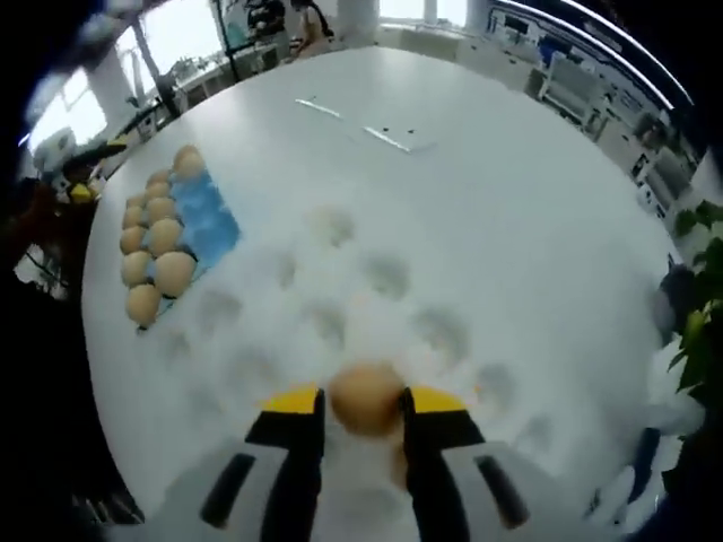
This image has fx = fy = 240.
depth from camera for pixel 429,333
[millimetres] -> 134 mm
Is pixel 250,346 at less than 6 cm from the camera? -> no
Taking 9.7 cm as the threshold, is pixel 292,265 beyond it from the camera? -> yes
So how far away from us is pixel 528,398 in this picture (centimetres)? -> 13.2 cm
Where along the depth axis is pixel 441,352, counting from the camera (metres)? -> 0.129 m
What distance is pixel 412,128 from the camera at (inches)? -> 10.9 in
